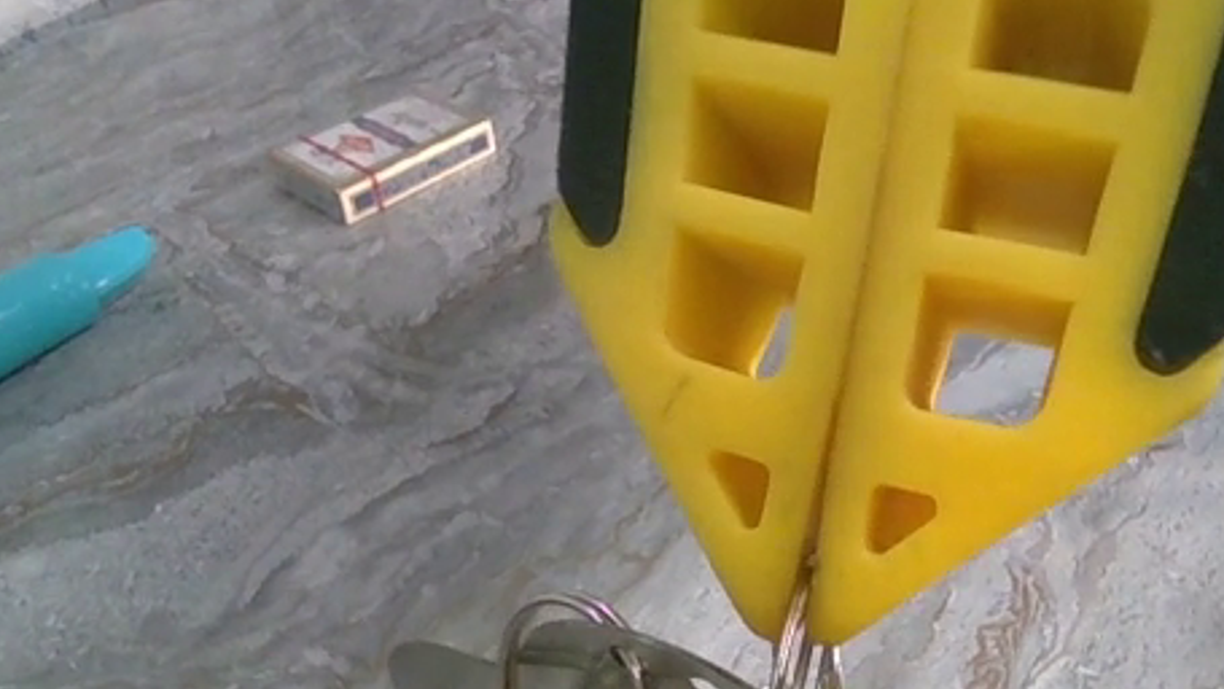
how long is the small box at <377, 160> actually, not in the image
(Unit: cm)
I'd guess 9.4cm.

